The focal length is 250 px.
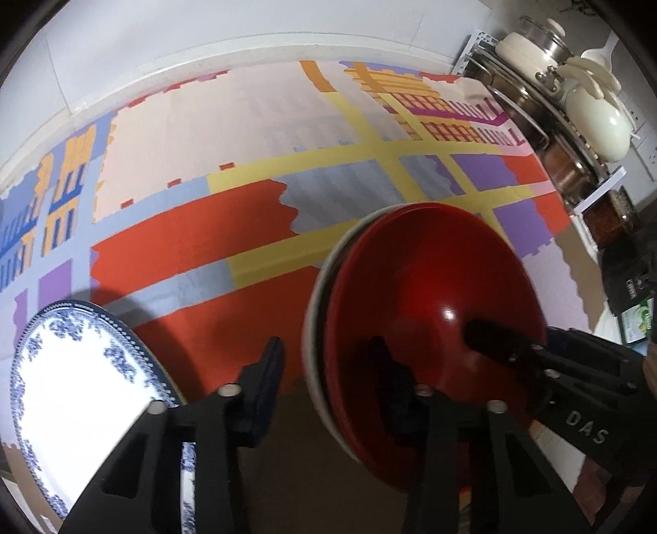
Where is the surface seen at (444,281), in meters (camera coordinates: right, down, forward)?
(0.064, 0.001, 0.126)

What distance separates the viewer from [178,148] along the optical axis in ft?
0.622

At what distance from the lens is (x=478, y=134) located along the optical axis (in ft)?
0.972

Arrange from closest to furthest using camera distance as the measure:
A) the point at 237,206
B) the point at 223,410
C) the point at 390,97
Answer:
1. the point at 223,410
2. the point at 237,206
3. the point at 390,97

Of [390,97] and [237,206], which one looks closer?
[237,206]

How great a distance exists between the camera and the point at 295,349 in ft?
0.483

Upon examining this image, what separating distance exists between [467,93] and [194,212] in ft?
1.771

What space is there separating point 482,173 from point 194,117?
0.346 meters

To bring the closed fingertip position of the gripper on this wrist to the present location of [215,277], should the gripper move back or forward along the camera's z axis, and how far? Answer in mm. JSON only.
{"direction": "forward", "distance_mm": 24}

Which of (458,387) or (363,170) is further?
(363,170)

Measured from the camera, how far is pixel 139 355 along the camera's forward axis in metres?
0.105

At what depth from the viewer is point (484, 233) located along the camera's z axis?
10.5 cm

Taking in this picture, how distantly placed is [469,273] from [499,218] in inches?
6.73

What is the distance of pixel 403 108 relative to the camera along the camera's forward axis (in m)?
0.273

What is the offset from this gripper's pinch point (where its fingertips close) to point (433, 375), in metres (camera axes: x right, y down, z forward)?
(0.063, 0.021, 0.000)

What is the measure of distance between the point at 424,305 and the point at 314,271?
7.5 centimetres

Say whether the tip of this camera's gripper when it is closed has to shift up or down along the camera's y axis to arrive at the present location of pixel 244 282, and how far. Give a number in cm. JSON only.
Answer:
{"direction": "up", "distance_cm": 3.3}

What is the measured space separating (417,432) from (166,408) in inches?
3.20

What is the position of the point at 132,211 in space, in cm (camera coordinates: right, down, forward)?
(-16.3, -5.7, 16.1)

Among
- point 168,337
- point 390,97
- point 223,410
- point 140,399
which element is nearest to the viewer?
point 223,410

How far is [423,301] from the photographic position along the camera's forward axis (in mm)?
130

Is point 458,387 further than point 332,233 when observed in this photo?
No

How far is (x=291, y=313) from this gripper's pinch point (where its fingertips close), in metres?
0.035

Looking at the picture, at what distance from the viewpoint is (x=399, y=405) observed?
7.1 cm

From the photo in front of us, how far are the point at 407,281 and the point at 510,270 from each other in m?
0.059

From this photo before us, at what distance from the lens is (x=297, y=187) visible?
0.628 ft

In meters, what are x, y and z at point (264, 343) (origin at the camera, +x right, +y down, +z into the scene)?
(-0.037, 0.038, 0.146)
